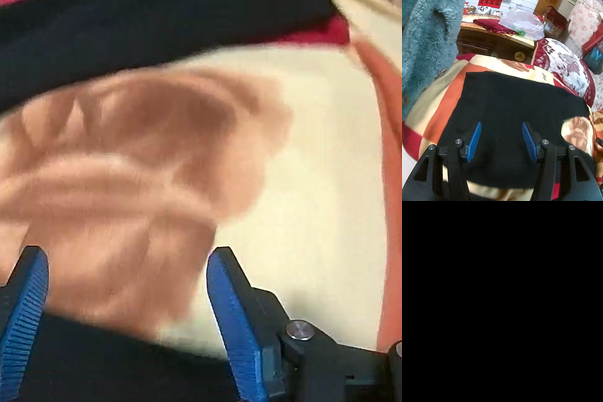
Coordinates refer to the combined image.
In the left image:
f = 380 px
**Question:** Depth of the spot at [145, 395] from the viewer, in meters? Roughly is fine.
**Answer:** 0.15 m

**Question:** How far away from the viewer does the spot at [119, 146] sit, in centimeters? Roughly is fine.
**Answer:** 21 cm

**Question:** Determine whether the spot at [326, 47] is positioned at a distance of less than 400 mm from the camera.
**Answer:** Yes

